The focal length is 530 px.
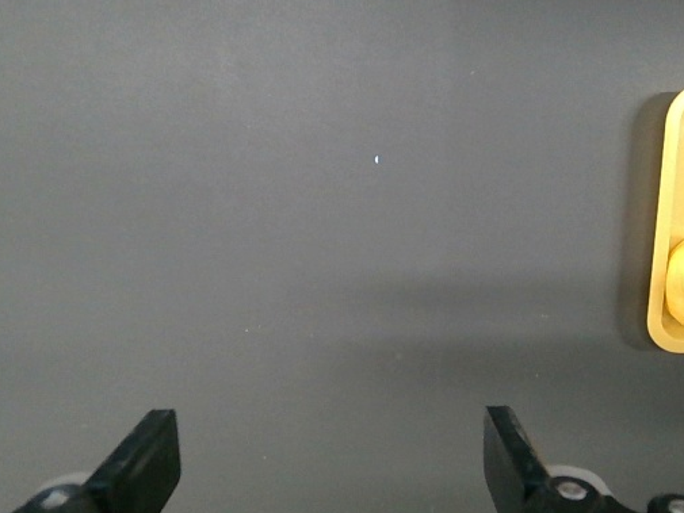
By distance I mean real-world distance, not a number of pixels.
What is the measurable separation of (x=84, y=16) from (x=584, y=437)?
0.657 metres

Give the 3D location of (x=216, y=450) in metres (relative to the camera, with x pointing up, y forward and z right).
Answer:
(-0.207, 0.570, -0.134)

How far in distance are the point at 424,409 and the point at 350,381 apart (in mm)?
85

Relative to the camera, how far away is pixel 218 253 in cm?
53.1

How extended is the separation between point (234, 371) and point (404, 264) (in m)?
0.208

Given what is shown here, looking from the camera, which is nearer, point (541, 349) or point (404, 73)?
point (404, 73)

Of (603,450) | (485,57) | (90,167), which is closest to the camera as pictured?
(485,57)

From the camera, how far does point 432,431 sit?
0.558m

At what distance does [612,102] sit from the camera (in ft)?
1.609

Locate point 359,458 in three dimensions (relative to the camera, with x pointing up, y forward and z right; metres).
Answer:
(-0.216, 0.567, 0.019)

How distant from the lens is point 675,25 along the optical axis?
47.5 cm

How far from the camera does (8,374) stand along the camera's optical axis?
0.562 metres

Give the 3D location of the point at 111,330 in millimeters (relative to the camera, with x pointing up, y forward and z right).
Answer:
(-76, 549, -236)

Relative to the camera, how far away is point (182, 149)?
0.513 metres

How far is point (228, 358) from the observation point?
0.551 metres

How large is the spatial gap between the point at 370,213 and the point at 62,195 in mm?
303

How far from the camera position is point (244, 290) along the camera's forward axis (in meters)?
0.537

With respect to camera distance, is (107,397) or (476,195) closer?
(476,195)

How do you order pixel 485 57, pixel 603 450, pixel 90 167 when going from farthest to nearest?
1. pixel 603 450
2. pixel 90 167
3. pixel 485 57

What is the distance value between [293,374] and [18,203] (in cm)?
32.2

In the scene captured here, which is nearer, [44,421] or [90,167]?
[90,167]

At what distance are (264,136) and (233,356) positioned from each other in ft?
0.744

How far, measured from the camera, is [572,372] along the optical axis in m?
0.542
